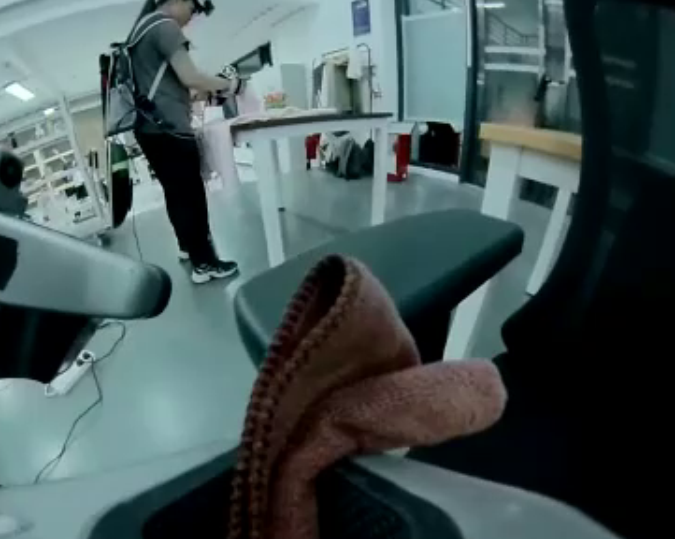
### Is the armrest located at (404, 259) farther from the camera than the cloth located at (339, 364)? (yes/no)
Yes.

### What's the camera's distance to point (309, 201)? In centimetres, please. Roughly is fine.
256

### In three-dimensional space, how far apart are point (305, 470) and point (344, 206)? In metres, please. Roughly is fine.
2.39

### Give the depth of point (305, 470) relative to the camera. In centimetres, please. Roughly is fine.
7

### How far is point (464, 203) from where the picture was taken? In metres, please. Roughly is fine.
2.46

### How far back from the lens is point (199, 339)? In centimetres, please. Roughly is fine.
104

